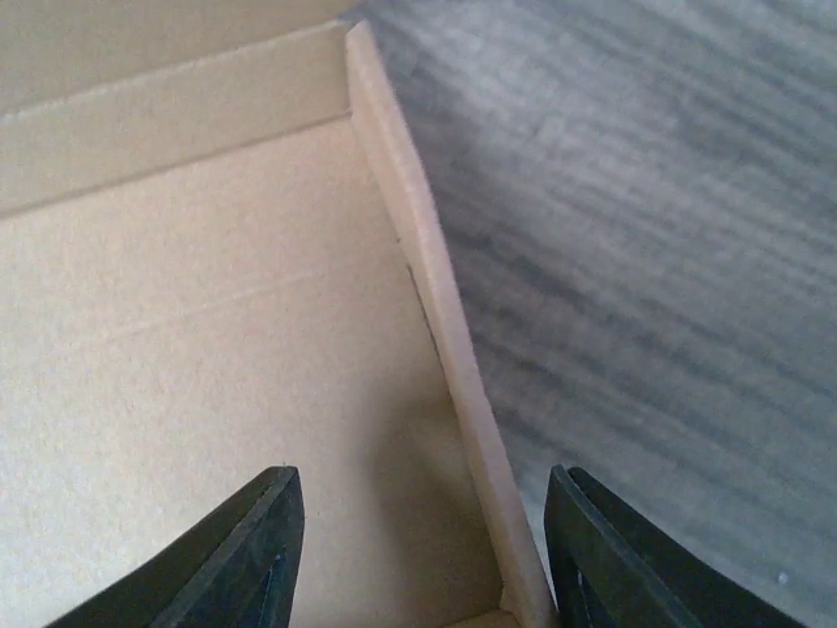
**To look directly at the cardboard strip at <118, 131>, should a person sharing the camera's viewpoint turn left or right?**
left

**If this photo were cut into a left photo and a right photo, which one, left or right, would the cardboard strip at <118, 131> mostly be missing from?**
right

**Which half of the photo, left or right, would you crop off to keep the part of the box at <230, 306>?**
right

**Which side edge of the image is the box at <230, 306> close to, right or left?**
left

